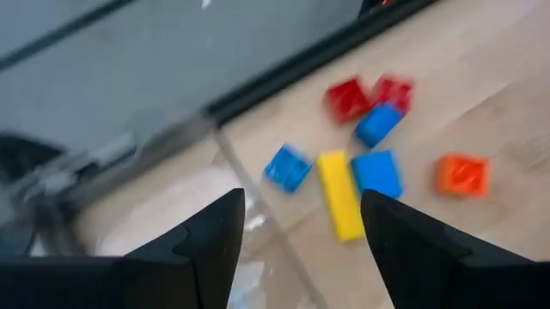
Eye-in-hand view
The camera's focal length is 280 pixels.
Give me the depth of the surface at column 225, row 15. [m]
0.298 metres.
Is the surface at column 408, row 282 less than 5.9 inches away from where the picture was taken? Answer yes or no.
Yes.
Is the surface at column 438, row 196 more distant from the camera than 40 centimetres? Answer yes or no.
No.
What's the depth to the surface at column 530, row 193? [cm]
24.8 centimetres.
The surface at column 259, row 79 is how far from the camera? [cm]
26.0 centimetres.
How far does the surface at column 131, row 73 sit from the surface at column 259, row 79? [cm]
13.8 centimetres.
